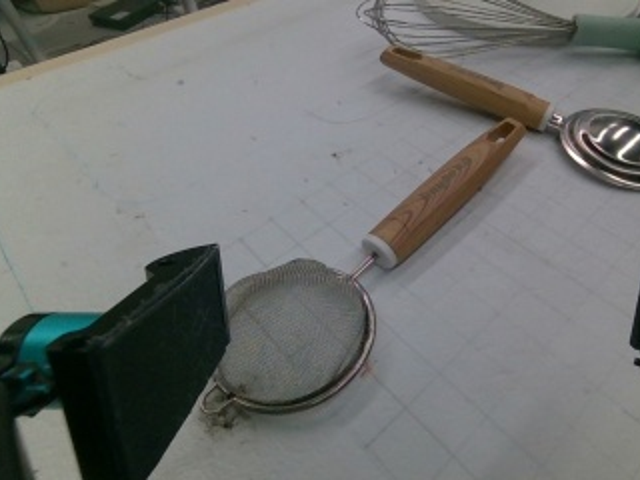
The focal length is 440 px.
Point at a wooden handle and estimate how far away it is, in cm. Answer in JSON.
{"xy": [487, 95], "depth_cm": 27.8}
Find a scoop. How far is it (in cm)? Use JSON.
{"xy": [615, 143], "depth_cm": 26.0}
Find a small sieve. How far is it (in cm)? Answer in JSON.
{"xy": [299, 305], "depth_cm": 19.4}
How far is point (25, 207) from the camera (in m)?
0.242
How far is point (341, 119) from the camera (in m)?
0.293
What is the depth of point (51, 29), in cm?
188.6
